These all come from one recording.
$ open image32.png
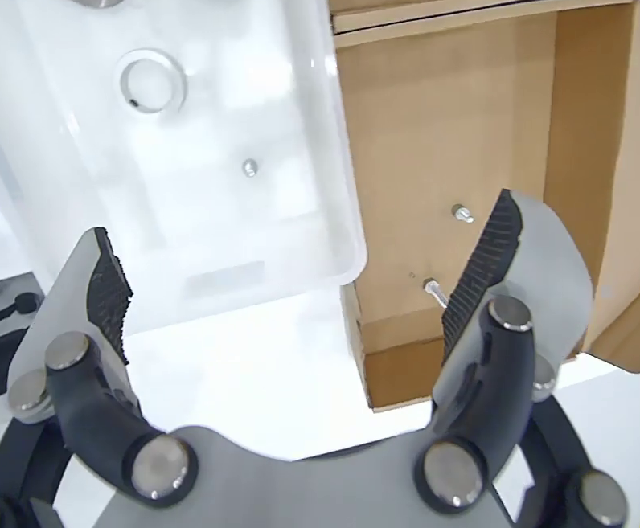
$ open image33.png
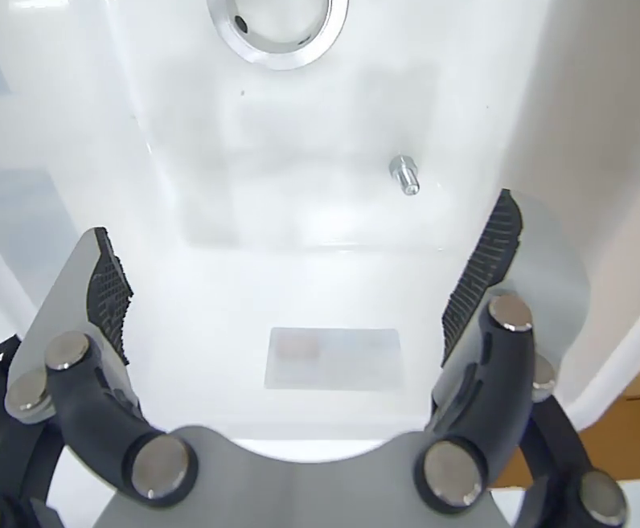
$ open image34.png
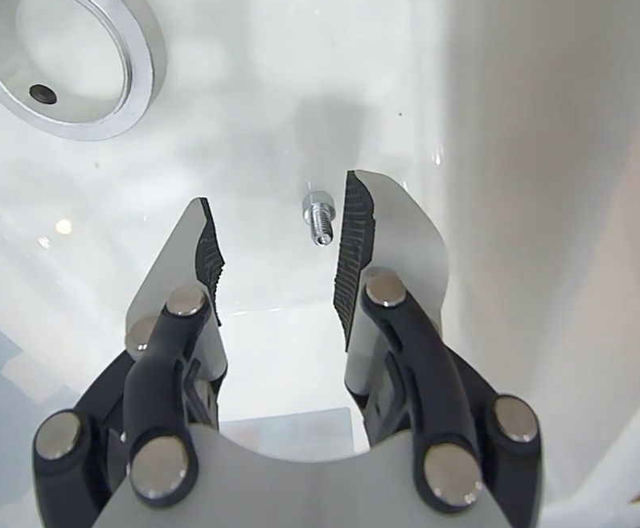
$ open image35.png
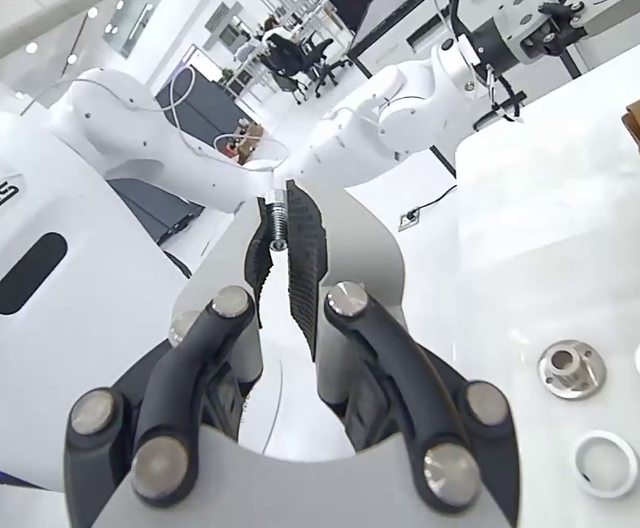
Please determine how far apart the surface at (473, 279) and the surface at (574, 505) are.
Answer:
20.2 cm.
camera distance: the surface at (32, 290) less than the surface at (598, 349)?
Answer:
Yes.
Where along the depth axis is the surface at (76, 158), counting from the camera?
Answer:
34.2 cm.
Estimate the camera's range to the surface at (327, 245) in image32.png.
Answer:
30.1 cm.
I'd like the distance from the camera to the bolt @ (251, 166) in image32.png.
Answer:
30.2 cm.
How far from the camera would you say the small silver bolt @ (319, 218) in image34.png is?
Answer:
14.3 cm.
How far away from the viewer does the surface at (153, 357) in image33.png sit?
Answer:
17.7 cm.
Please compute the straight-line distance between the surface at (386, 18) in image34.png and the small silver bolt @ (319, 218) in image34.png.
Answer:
7.1 cm.
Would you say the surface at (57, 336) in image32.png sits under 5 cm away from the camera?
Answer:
No.
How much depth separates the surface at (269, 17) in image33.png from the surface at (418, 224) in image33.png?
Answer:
7.3 cm.
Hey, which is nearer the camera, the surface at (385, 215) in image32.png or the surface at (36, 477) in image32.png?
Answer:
The surface at (36, 477) in image32.png.
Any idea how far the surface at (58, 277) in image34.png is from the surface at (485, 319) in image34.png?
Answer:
18.4 cm.
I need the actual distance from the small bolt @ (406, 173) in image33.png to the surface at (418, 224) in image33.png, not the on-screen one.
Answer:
4.2 cm.
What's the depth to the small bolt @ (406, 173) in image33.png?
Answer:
17.6 cm.
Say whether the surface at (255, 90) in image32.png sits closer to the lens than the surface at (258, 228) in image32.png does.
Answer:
Yes.
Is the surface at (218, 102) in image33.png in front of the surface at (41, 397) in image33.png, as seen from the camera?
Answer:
No.
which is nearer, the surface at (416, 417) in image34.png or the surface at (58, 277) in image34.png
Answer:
The surface at (416, 417) in image34.png.
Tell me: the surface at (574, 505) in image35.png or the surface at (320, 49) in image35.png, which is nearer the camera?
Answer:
The surface at (574, 505) in image35.png.
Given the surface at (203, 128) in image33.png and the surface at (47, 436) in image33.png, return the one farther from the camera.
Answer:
The surface at (203, 128) in image33.png.
